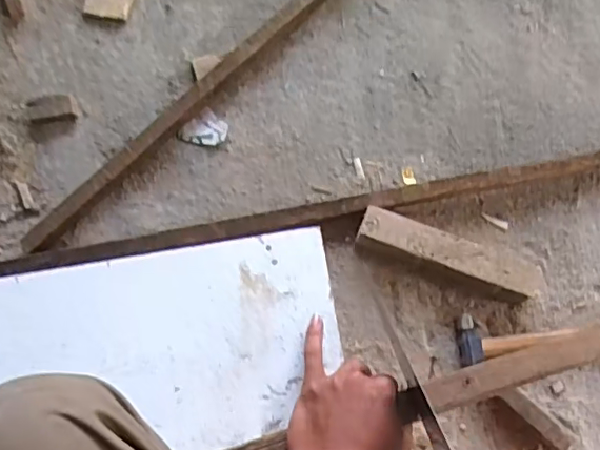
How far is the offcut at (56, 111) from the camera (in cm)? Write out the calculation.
Endpoints: (25, 111), (78, 106)
Real size: about 7.4 cm
Apparent size = sqrt((78 - 25)^2 + (111 - 106)^2) = 53 px
Focal length: about 610 px
Distance = focal length * real size / apparent size = 610 * 7.4 / 53 = 85.2 cm
